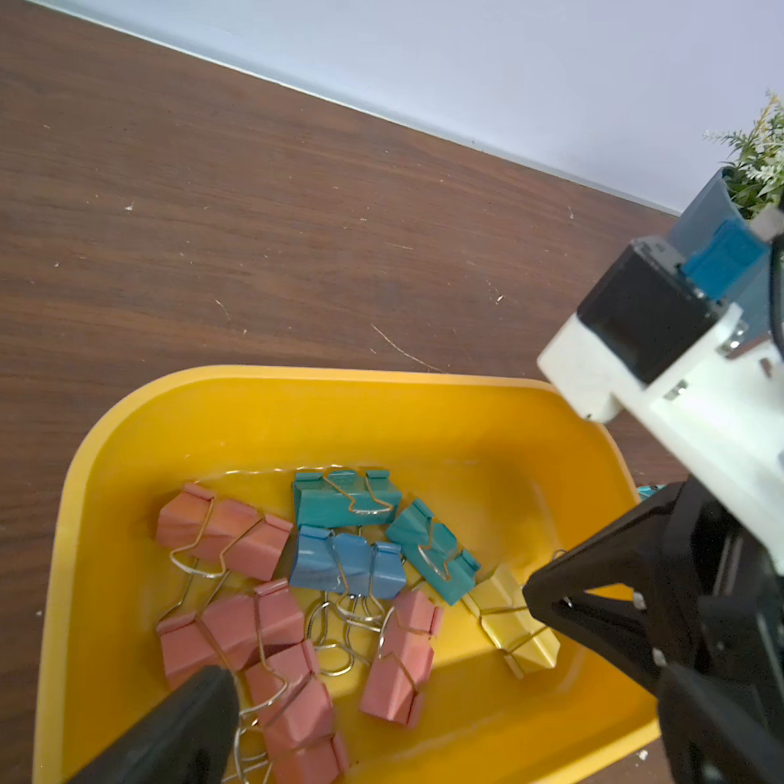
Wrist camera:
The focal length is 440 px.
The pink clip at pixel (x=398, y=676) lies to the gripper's left.
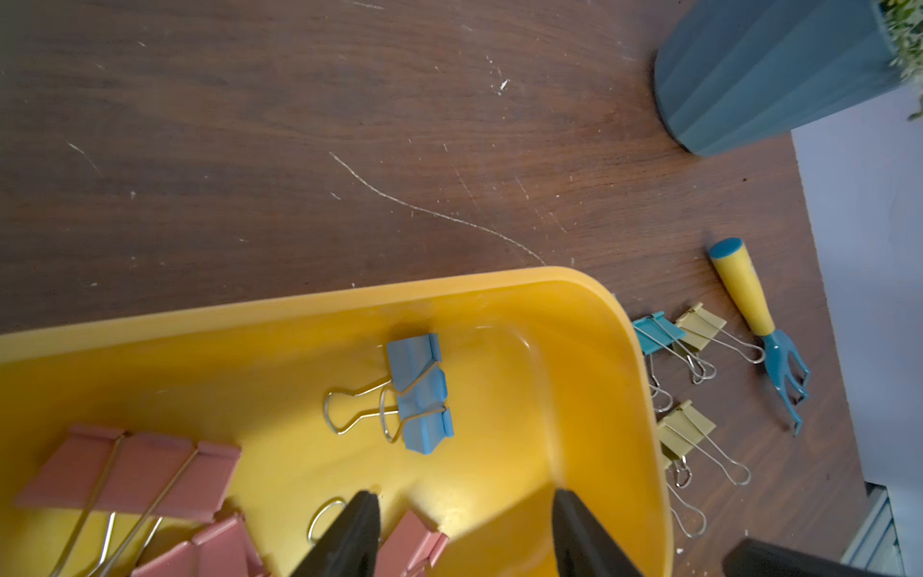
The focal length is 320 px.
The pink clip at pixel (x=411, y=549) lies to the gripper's left.
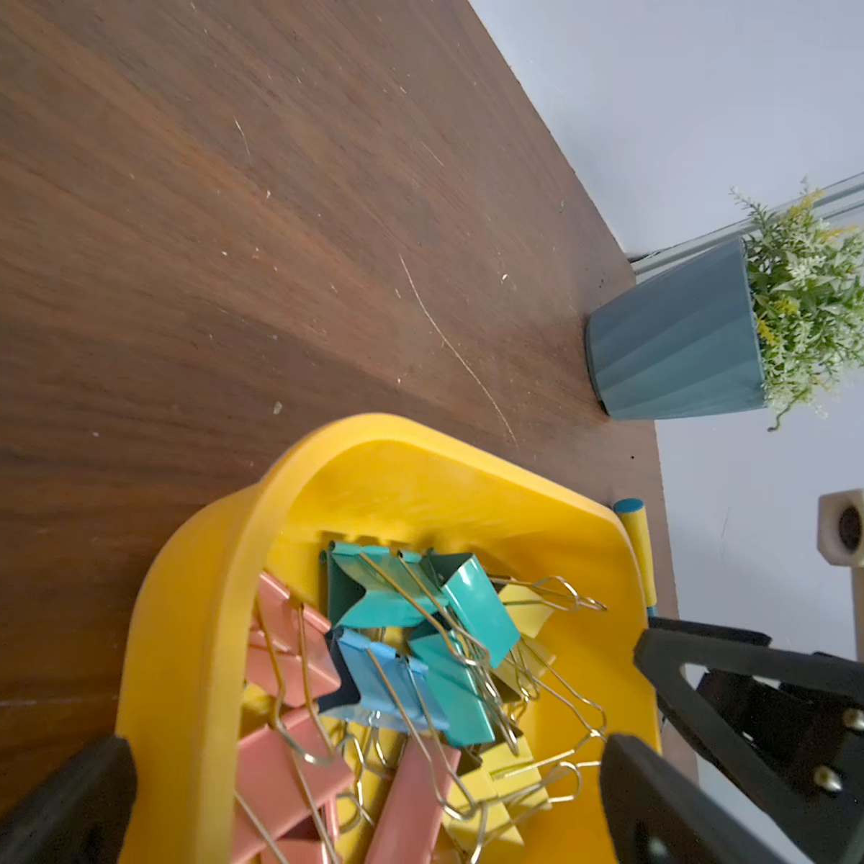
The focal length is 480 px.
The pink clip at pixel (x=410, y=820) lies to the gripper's right.
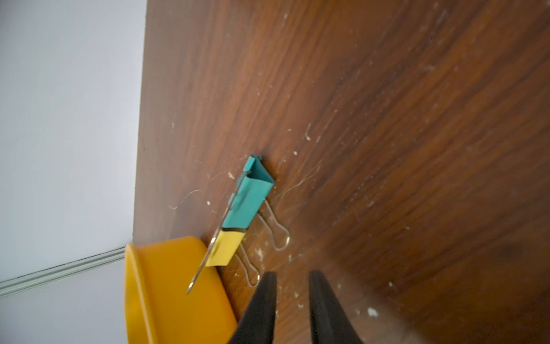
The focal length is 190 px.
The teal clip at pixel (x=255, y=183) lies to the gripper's left.
